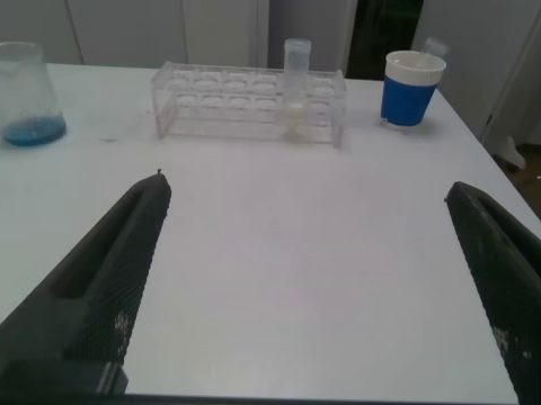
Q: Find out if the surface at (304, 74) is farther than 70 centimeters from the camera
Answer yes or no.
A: No
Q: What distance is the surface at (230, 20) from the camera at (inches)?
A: Around 44.6 inches
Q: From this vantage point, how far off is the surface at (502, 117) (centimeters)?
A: Around 151.8 centimeters
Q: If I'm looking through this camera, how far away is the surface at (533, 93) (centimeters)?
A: Around 157.8 centimeters
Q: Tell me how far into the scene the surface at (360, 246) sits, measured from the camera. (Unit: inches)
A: Around 13.2 inches
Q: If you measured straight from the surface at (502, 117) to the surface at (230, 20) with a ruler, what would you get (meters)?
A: Around 1.185 meters
